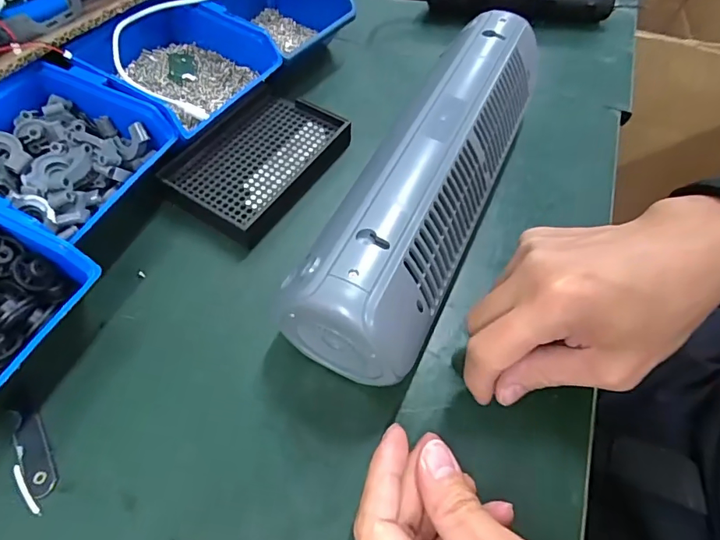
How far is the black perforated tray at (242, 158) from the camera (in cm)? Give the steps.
Endpoints: (308, 102), (199, 217)
Real size ≈ 12.8 cm
Size in pixels = √((308 - 199)² + (217 - 102)²) = 158 px
Focal length ≈ 470 px
Distance from the camera = focal length × real size / size in pixels = 470 × 12.8 / 158 = 38.1 cm
